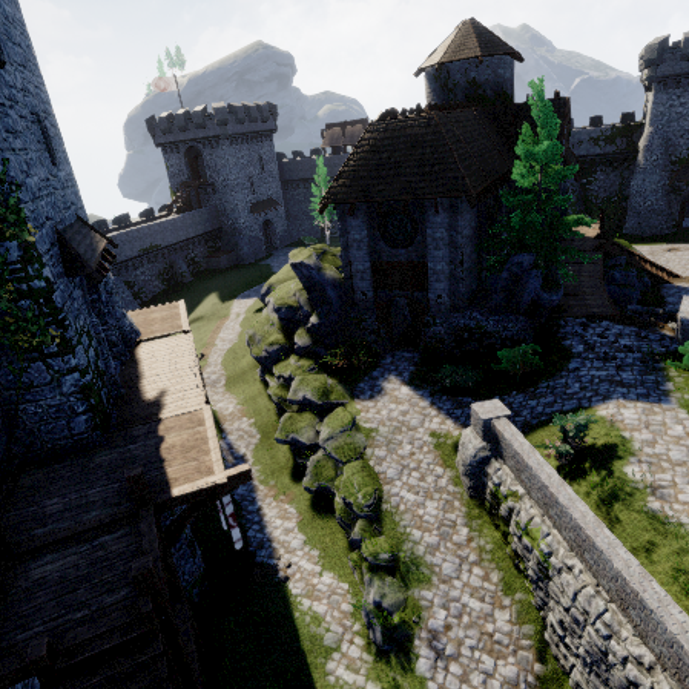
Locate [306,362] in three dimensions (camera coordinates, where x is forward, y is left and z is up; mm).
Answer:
(24067, 1927, -910)

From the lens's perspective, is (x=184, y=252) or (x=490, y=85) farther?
(x=184, y=252)

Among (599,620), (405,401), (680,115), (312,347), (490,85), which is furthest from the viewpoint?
(680,115)

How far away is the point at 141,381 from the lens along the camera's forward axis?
17.9 metres

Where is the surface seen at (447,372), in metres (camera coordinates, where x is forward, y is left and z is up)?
(20.66, -4.28, -1.17)

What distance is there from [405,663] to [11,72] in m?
19.7

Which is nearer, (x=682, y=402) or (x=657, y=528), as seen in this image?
(x=657, y=528)

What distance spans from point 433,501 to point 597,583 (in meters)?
6.23

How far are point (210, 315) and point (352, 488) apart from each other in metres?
30.4

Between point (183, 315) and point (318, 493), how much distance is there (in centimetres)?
1110

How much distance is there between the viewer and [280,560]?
16824mm

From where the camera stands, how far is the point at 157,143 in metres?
58.3

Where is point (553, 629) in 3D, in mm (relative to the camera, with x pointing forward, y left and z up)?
(12355, -5264, -7232)

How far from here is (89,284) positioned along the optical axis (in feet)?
60.5

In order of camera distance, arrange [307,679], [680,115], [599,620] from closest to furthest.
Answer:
[599,620] → [307,679] → [680,115]

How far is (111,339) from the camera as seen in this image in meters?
19.4

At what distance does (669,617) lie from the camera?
921 cm

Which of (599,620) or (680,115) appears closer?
(599,620)

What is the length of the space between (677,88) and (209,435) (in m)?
53.0

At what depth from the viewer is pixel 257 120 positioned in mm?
58327

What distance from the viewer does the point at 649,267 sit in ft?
106

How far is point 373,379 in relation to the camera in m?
22.8

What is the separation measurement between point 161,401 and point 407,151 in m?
14.6
